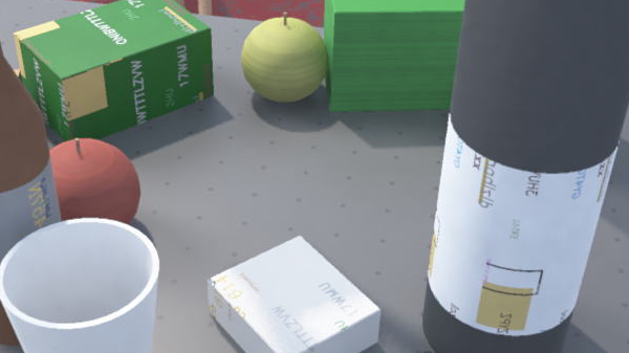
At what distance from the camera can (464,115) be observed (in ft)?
1.612

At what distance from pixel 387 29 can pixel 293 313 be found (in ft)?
0.865

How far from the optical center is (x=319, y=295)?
587mm

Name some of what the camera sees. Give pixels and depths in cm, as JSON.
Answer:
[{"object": "box", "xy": [392, 38], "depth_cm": 75.0}]

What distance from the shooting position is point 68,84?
707mm

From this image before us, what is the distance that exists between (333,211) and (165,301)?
14.0 cm

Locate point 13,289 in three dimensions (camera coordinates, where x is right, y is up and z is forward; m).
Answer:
(-0.156, -0.059, 0.518)

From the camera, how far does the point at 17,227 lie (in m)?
0.538

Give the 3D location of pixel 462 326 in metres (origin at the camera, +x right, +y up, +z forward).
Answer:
(0.084, -0.085, 0.561)

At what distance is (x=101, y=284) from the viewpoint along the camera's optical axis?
560 millimetres

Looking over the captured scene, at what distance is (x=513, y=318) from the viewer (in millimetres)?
544

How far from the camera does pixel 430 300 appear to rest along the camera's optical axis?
584mm

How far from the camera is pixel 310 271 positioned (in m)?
0.603

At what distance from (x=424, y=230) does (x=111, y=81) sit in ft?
0.832

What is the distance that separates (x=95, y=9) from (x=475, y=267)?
1.314ft
